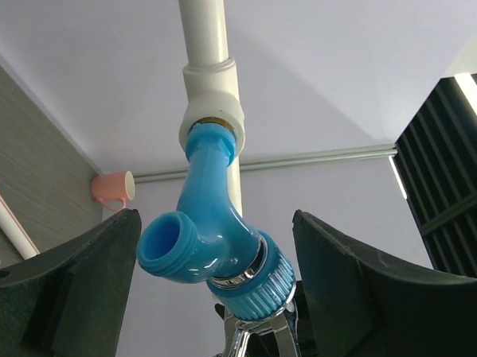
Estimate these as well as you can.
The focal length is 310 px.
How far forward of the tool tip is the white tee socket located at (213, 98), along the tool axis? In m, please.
Something like 0.071m.
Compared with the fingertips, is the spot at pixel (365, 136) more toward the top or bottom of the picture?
The spot at pixel (365, 136) is closer to the top edge than the fingertips.
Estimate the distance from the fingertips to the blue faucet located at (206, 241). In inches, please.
1.6in.
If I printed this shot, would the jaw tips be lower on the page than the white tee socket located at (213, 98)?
Yes.
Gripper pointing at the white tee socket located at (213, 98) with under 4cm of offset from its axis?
Yes.
